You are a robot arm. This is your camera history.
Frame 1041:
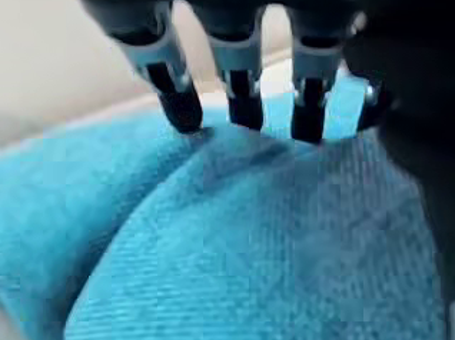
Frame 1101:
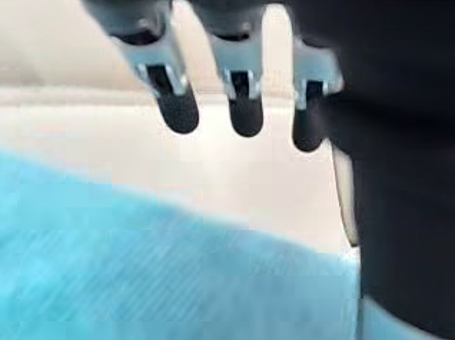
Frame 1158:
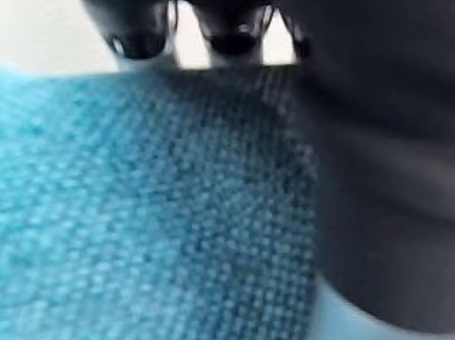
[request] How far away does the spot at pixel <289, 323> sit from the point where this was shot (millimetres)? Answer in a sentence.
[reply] The spot at pixel <289, 323> lies at roughly 93mm from the camera.
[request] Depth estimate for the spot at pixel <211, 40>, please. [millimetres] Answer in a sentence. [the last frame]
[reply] The spot at pixel <211, 40> is at a depth of 127mm.
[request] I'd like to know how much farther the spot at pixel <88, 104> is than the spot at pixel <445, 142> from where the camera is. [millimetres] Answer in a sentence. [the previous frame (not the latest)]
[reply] Behind the spot at pixel <445, 142>, at a greater camera distance, sits the spot at pixel <88, 104>, by 189mm.
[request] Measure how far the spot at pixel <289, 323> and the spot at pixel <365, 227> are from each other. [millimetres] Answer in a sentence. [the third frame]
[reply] A straight line from the spot at pixel <289, 323> to the spot at pixel <365, 227> would be 44mm long.
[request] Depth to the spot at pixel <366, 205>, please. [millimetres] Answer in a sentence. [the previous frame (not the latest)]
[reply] Looking through the camera, the spot at pixel <366, 205> is about 57mm away.
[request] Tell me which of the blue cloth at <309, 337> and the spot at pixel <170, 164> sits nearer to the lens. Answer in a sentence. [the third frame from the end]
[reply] Looking at the blue cloth at <309, 337> and the spot at pixel <170, 164>, the camera sits closer to the blue cloth at <309, 337>.
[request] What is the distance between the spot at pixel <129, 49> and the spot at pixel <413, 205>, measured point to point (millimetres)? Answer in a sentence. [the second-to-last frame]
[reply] Measured in 3D, the distance from the spot at pixel <129, 49> to the spot at pixel <413, 205> is 100mm.
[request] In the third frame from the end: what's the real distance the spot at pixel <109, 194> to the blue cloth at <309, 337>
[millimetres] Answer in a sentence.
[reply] The segment joining the spot at pixel <109, 194> and the blue cloth at <309, 337> has a length of 89mm.
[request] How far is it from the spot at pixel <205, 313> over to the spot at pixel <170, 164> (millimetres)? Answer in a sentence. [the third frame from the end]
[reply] The straight-line distance between the spot at pixel <205, 313> and the spot at pixel <170, 164> is 60mm.
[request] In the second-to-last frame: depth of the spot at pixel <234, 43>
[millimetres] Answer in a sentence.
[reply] From where the picture was taken, the spot at pixel <234, 43> is about 145mm away.
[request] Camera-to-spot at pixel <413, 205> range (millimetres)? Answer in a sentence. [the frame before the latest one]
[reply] The spot at pixel <413, 205> appears at a camera distance of 50mm.
